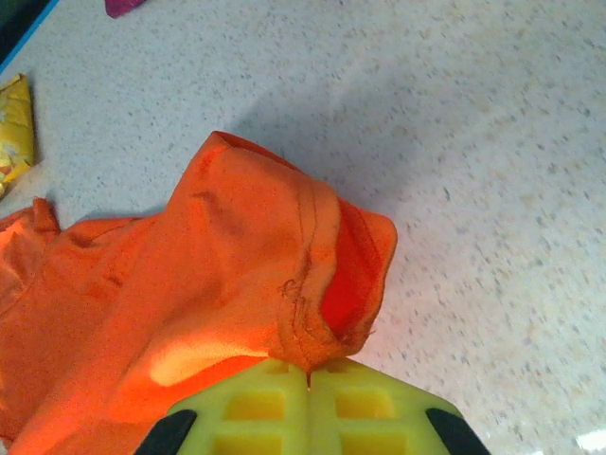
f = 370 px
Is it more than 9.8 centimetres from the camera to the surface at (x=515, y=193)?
Yes.

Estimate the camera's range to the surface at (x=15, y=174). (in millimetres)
451 millimetres.

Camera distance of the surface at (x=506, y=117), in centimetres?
22.6 centimetres.

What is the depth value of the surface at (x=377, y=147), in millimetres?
262 millimetres.

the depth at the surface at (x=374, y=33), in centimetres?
26.9 centimetres.

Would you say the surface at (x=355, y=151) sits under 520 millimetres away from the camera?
Yes.

